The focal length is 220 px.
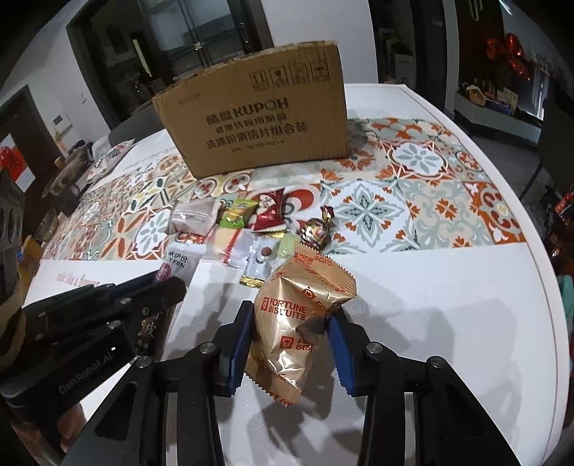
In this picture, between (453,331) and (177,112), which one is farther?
(177,112)

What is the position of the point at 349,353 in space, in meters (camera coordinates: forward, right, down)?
(0.074, 0.022, 0.040)

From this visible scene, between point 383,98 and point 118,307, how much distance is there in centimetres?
57.0

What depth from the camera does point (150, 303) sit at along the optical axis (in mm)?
105

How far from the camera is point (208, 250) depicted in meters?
0.22

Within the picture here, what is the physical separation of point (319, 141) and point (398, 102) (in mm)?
310

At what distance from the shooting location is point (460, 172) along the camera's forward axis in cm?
21.4

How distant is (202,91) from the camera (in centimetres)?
19.0

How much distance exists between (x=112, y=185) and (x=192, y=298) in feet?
1.77

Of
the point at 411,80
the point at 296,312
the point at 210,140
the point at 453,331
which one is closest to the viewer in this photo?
the point at 296,312

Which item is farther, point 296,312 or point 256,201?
point 256,201

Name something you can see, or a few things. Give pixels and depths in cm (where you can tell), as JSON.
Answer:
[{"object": "round white table", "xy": [448, 323], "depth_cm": 12.9}, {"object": "printed pouch", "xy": [108, 158]}, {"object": "foil-wrapped candy", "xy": [316, 231], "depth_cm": 19.0}]

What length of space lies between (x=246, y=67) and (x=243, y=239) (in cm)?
18.1

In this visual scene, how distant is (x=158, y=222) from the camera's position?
27.6cm

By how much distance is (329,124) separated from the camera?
0.22 metres

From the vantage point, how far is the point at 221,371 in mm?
67

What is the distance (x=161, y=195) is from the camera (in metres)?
0.32

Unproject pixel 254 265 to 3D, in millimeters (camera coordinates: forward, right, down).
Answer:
(190, -31, 16)
